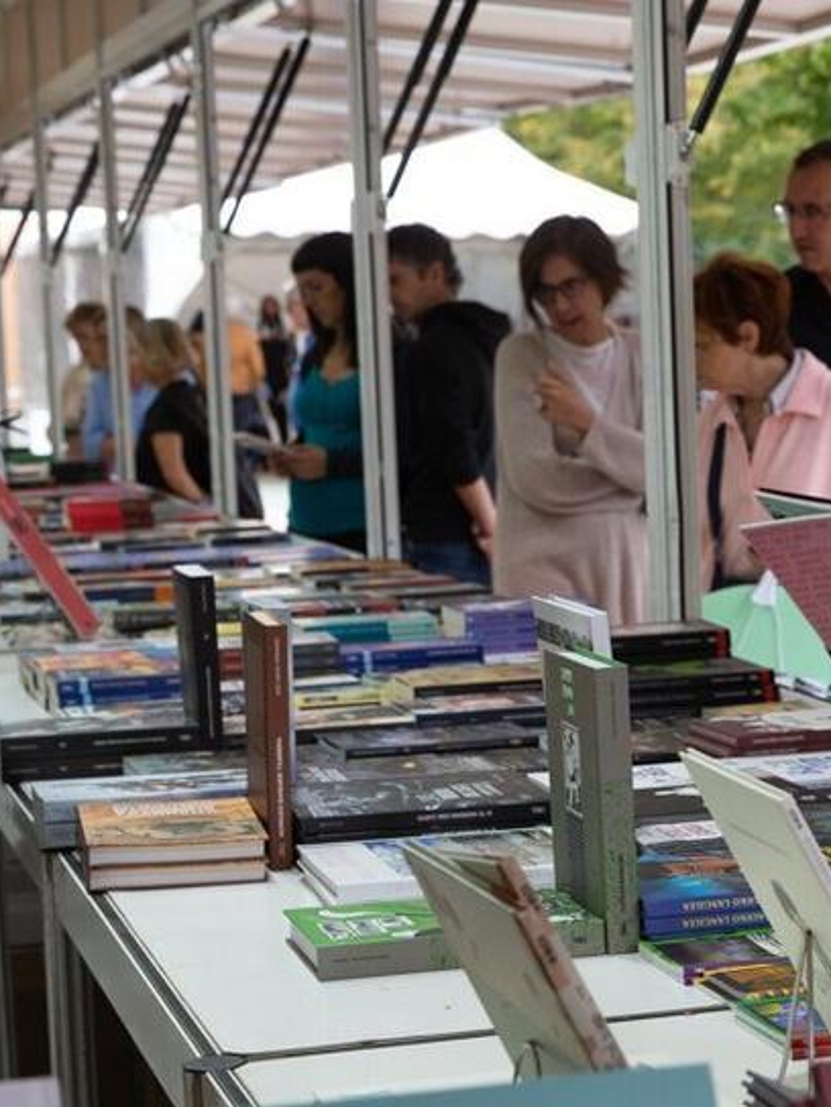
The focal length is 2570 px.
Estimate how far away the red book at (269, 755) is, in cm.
247.3
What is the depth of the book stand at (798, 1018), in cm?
160.6
